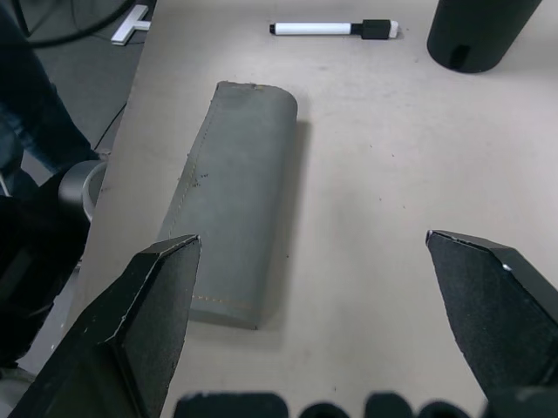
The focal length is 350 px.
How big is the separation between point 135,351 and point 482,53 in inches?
12.35

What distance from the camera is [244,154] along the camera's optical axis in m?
0.218

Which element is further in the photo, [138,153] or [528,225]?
[138,153]

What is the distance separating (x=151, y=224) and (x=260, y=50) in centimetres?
18.4

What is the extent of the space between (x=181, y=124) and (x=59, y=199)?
153 mm

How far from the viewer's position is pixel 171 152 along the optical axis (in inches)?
9.75

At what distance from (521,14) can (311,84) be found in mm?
154

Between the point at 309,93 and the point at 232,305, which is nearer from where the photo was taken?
the point at 232,305

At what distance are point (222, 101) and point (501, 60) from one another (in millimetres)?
234

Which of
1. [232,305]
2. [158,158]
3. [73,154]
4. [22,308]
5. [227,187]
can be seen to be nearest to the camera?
[232,305]

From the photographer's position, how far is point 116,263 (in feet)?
0.665

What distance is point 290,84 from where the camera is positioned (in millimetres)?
279

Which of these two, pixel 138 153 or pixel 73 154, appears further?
pixel 73 154

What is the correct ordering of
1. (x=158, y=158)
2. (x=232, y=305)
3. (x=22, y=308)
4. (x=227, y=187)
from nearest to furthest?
1. (x=232, y=305)
2. (x=227, y=187)
3. (x=158, y=158)
4. (x=22, y=308)

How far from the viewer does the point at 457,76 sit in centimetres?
27.9

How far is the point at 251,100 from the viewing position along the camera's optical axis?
0.235 metres

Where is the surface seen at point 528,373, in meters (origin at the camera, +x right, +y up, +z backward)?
(0.046, -0.029, -0.064)

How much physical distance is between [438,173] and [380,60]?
12.1 cm

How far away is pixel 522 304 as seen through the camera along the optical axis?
65 mm

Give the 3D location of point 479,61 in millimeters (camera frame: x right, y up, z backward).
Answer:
(160, 119, -273)

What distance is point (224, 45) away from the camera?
0.310 metres

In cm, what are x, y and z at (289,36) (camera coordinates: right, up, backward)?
(1.2, 16.0, -31.4)

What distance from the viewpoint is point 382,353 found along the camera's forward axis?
171 mm
